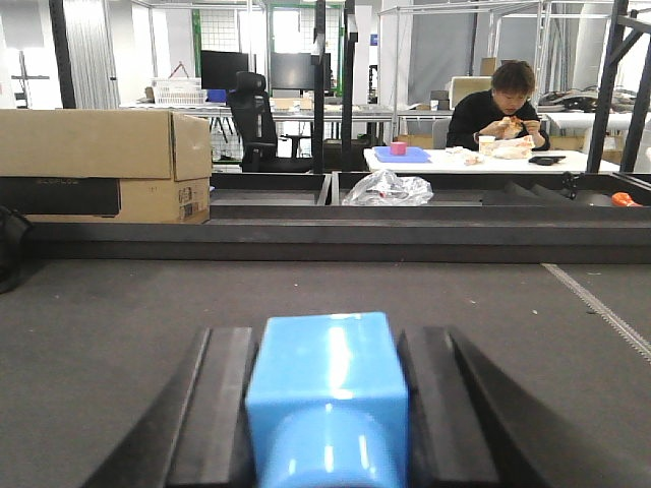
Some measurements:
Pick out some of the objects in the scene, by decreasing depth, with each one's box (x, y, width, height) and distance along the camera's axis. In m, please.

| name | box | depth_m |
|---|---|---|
| red cup | [390, 141, 17, 15] | 2.248 |
| blue plastic tray | [373, 146, 56, 17] | 2.240 |
| food wrapper | [492, 135, 43, 24] | 2.170 |
| paper cup | [478, 135, 17, 21] | 2.155 |
| food wrapper | [445, 146, 39, 20] | 2.065 |
| clear plastic bag | [342, 170, 91, 36] | 1.649 |
| cardboard box | [0, 110, 212, 113] | 0.958 |

